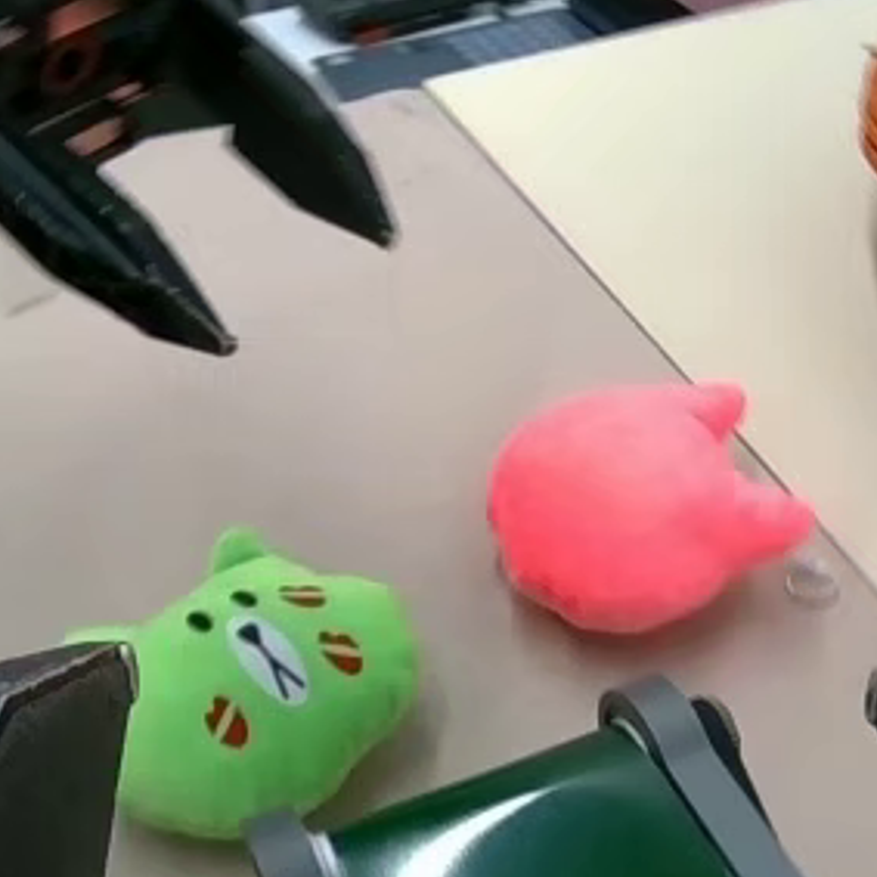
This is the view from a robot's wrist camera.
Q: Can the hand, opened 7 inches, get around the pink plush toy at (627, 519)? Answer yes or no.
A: yes
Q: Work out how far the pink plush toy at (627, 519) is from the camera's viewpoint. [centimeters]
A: 37.6 centimeters
